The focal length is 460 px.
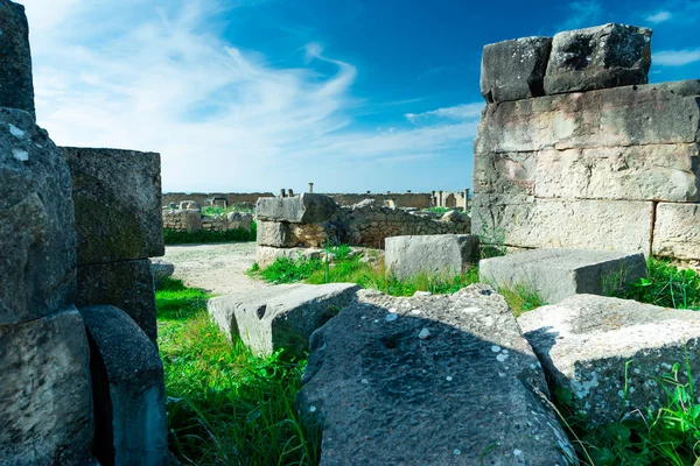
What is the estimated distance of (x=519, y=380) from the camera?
69.9 inches

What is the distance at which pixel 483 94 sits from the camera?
18.2ft

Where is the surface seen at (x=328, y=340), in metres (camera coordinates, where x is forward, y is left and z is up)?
(2.29, 0.11, -0.53)

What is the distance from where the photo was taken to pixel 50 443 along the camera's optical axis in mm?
1400

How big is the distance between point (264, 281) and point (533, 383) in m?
6.27

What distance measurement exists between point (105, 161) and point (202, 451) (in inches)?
55.4

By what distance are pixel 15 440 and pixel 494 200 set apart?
5.10 meters

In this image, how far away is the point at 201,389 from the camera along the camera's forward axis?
2498mm

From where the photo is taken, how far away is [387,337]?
2.22m

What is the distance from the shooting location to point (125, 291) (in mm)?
2334

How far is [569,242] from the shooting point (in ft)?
16.4

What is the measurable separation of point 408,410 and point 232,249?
1180 centimetres

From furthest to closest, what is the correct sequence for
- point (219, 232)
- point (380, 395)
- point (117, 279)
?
point (219, 232) > point (117, 279) > point (380, 395)

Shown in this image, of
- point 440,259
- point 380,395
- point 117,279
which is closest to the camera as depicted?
point 380,395

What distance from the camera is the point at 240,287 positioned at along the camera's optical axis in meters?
7.40

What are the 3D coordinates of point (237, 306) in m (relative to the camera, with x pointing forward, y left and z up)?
(3.59, 0.87, -0.57)

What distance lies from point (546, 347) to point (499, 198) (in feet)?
11.8

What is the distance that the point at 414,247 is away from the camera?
5.22 m

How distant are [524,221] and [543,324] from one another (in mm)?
3086

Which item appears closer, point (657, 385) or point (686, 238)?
point (657, 385)

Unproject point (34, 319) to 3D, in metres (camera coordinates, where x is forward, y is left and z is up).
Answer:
(1.32, 0.90, -0.25)

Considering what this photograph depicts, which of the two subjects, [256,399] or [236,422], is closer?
[236,422]
